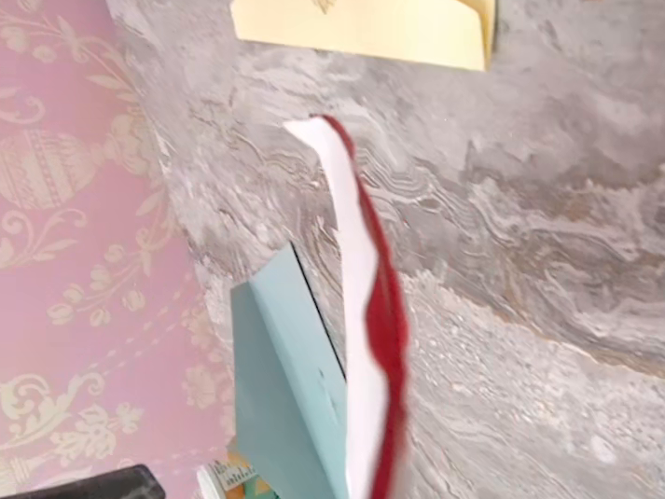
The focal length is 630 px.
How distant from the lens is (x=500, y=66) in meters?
0.210

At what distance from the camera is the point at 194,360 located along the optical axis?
76.7 centimetres

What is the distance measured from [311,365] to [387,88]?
0.787 ft

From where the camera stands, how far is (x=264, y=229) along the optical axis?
0.465 m

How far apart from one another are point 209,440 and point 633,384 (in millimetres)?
649

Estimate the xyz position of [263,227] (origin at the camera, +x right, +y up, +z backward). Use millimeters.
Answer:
(-48, 15, -463)

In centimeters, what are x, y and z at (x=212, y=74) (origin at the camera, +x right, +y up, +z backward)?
(-8.4, 11.6, -45.7)

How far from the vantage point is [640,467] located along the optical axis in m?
0.207

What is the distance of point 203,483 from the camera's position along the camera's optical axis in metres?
0.626

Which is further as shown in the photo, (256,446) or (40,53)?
(40,53)

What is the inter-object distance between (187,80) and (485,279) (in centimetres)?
34.6

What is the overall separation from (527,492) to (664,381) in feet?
0.343

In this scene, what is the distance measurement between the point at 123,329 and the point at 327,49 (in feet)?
1.715

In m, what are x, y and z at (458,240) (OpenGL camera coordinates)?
(0.054, 0.004, -0.260)

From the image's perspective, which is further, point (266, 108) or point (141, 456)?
point (141, 456)

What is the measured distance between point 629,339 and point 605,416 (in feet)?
0.113

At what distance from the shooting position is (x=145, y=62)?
604 millimetres

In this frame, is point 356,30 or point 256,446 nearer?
point 356,30

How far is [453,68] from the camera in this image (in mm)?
232

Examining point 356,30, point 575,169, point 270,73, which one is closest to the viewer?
point 575,169

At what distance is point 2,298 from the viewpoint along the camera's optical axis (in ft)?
2.245

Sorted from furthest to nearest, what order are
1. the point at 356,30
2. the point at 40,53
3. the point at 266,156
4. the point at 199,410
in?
the point at 199,410 > the point at 40,53 > the point at 266,156 > the point at 356,30

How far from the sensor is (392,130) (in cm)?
27.9
